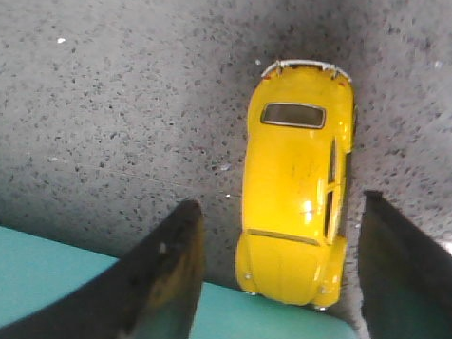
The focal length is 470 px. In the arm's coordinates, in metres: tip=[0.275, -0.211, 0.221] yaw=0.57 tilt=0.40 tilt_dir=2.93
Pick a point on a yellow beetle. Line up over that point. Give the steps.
Yellow beetle: pixel (300, 122)
Where the gripper would land: (314, 203)
Offset right in the image ≈ -0.008 m
Offset up in the image ≈ 0.029 m
Image right, in the arm's axes = (cos(yaw), sin(yaw)) = (cos(0.57), sin(0.57)) = (0.842, 0.540)
Image up, in the arm's axes = (-sin(yaw), cos(yaw)) = (-0.540, 0.842)
Move = offset right × image right + offset up × image up = -0.008 × (0.842, 0.540) + 0.029 × (-0.540, 0.842) = (-0.022, 0.020) m
Target = tip + move = (0.275, -0.211) + (-0.022, 0.020) = (0.253, -0.191) m
Length of the move = √((-0.022)² + 0.020²) = 0.030 m
Lined up before the move (within 0.02 m)? 0.030 ≥ 0.02, so no
